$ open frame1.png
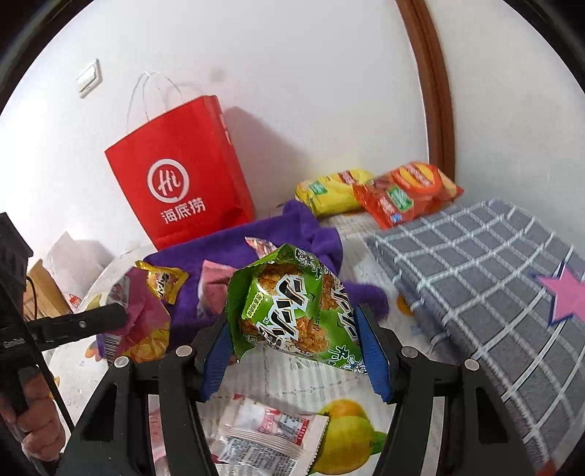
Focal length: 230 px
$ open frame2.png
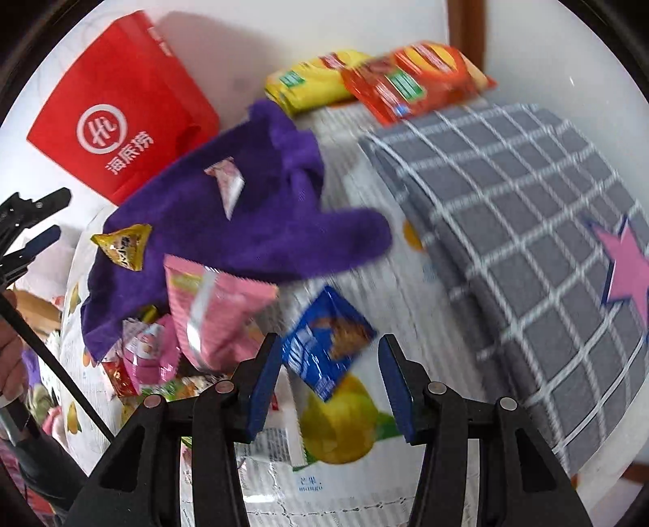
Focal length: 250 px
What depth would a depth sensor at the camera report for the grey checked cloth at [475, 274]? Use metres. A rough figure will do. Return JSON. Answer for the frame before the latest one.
{"estimate_m": 0.18}

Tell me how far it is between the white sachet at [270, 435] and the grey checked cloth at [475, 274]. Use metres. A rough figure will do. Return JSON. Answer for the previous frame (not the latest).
{"estimate_m": 0.23}

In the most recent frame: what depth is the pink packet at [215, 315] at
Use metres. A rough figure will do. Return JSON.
{"estimate_m": 0.14}

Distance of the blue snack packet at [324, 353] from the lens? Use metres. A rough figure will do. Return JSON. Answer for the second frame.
{"estimate_m": 0.14}

